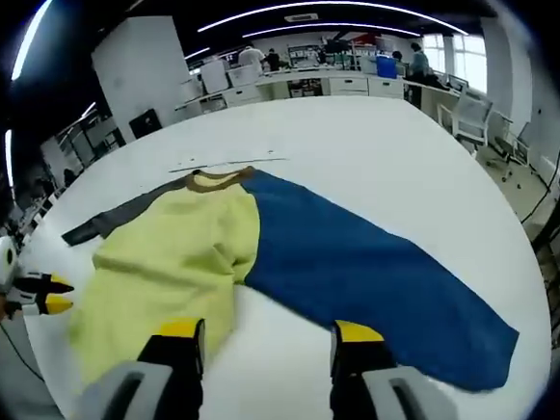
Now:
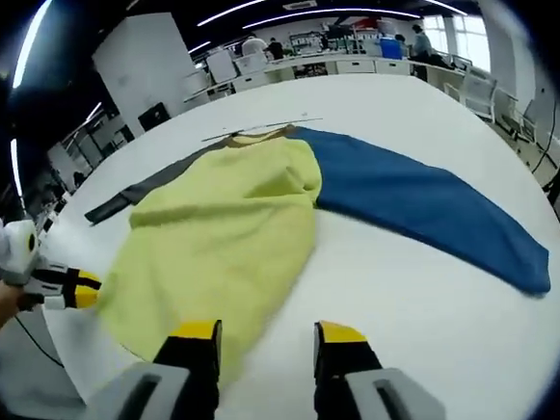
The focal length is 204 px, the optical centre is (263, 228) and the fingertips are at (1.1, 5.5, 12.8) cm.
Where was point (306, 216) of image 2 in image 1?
[225, 301]
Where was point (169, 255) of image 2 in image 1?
[121, 306]
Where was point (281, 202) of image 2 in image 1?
[206, 283]
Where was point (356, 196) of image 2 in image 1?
[290, 277]
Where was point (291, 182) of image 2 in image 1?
[220, 261]
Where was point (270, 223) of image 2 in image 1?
[194, 303]
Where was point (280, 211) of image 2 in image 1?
[202, 293]
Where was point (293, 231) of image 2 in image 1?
[211, 314]
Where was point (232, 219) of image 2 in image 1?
[169, 287]
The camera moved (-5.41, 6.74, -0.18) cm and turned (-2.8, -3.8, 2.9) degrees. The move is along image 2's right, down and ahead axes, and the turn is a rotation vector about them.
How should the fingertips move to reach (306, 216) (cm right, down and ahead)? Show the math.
In image 1: (225, 301)
Lens distortion: small
With the camera's turn undone = (225, 301) rotated by (2.8, 3.8, -2.9) degrees = (243, 291)
Shift in y = 291 − 216 = 75 px
Pixels from centre = 291 − 228 = 63 px
Depth = (focal length × move down − pixels from centre × move ahead) / shift = (204 × 6.74 − 63 × (-0.18)) / 75 = (1374.96 − (-11.34)) / 75 = 1386.3 / 75 = 18.5 cm
Right of the camera = (x − centre x) × depth / focal length = (306 − 263) × 18.5 / 204 = 3.9 cm
Down from the camera = (y − centre y) × depth / focal length = (216 − 228) × 18.5 / 204 = -1.1 cm
Offset = (right, down, depth) − fingertips = (3.9, -1.1, 18.5) − (1.1, 5.5, 12.8) = (2.8, -6.6, 5.7) cm
Would closing now pinch that exact spot? no
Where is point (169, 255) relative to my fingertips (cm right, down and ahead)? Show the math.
In image 1: (121, 306)
Lens distortion: too large to triangulate
Estimated depth ≈ 21.6 cm
Right of the camera ≈ -10.9 cm
Down from the camera ≈ 3.2 cm
Offset = (right, down, depth) − fingertips = (-10.9, 3.2, 21.6) − (1.1, 5.5, 12.8) = (-12.0, -2.3, 8.8) cm
Would closing now pinch that exact spot? no
